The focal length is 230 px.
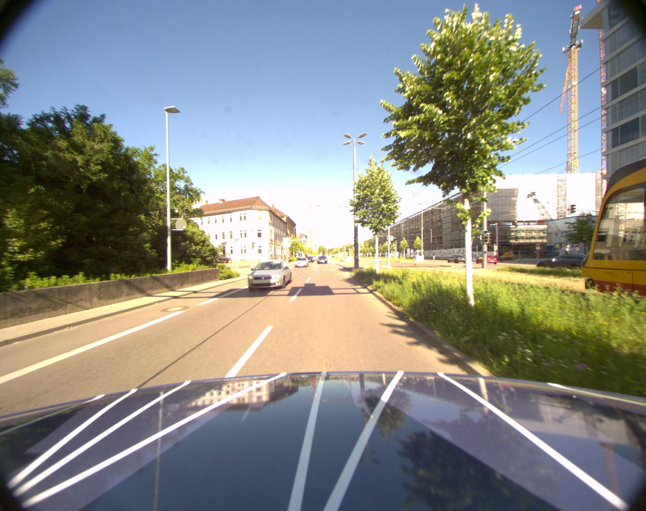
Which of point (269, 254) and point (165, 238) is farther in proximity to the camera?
point (269, 254)

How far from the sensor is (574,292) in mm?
5980

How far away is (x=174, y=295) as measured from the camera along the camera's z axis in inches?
404

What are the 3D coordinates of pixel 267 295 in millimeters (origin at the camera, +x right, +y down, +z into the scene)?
(-2525, 1660, 10121)

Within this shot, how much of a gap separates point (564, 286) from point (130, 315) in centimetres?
1291

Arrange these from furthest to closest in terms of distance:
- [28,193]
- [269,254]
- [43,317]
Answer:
[269,254] > [28,193] > [43,317]

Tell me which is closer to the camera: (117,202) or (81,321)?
(81,321)

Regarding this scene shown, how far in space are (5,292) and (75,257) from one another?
149 inches

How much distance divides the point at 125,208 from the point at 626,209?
17.0m

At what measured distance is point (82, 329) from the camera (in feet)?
19.2

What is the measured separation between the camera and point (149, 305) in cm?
830

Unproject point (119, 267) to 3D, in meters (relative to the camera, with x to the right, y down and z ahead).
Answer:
(-8.40, 0.39, 9.30)

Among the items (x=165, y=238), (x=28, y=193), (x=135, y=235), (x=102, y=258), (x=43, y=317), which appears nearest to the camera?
(x=43, y=317)

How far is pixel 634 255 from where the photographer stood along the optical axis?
15.3ft

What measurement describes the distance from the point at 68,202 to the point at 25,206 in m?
1.03

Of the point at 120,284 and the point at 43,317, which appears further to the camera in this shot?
the point at 120,284

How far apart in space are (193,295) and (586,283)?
13652mm

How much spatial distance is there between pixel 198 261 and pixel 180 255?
112 centimetres

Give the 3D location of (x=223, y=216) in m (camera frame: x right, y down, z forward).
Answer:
(-24.01, -9.87, 54.01)

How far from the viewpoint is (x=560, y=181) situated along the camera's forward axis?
5783 centimetres

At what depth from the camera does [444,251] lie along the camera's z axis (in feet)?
209

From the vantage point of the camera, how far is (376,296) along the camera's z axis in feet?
27.7

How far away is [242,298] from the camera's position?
31.9 ft
